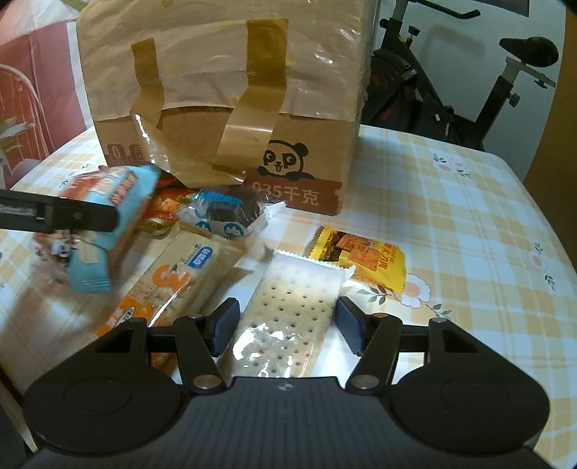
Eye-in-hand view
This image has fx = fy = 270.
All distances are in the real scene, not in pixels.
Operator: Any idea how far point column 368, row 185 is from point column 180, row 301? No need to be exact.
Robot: 21 cm
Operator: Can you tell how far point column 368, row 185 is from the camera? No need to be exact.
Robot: 27 cm
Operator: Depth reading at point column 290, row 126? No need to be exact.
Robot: 18 cm
